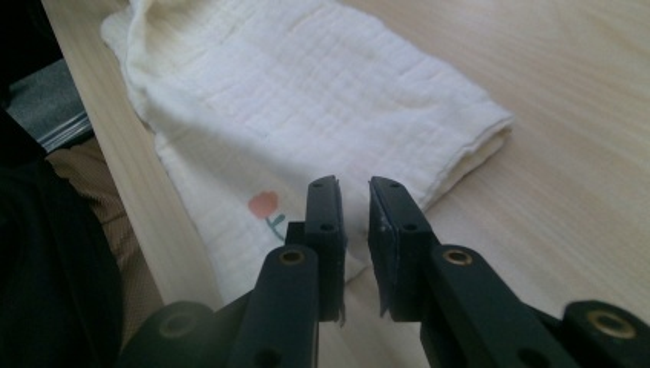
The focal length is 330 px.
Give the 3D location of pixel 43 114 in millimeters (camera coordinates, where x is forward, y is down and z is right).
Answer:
(1300, -273, -1104)

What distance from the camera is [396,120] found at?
160 mm

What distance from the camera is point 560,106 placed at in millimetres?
156

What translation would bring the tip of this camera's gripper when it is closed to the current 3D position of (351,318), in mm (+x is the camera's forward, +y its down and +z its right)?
(14, 44, 2)

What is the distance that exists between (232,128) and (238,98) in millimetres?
23

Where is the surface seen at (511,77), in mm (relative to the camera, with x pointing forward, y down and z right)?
(169, -54, 95)

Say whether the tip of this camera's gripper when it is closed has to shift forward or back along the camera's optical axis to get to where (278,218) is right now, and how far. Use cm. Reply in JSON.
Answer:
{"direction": "forward", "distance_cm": 3.1}

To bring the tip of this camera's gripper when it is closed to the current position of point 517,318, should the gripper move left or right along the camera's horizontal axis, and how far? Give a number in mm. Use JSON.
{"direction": "right", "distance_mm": 21}

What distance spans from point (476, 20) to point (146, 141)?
0.671 ft

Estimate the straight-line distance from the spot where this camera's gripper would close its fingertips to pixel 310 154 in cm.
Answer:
5.4

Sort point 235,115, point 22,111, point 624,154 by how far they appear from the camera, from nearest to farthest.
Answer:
point 624,154 → point 235,115 → point 22,111

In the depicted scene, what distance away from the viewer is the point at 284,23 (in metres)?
0.20

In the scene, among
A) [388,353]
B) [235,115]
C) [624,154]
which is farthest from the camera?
[235,115]

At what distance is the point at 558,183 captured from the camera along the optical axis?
138 millimetres

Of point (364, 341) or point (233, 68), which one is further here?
point (233, 68)

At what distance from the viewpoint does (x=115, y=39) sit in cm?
24.5

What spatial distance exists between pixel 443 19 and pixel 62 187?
29.9 cm

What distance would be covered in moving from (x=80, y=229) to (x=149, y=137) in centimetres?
9.8

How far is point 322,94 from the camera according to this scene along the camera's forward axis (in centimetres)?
17.7

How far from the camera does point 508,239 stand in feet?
0.43

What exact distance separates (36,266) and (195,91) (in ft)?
0.46

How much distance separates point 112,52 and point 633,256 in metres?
0.32

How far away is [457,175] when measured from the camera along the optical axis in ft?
0.47

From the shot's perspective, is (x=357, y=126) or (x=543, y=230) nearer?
(x=543, y=230)

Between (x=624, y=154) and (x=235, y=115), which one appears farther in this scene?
(x=235, y=115)

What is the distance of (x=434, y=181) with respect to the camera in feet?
0.46

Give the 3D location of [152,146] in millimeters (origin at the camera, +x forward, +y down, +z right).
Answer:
(189, -21, -98)
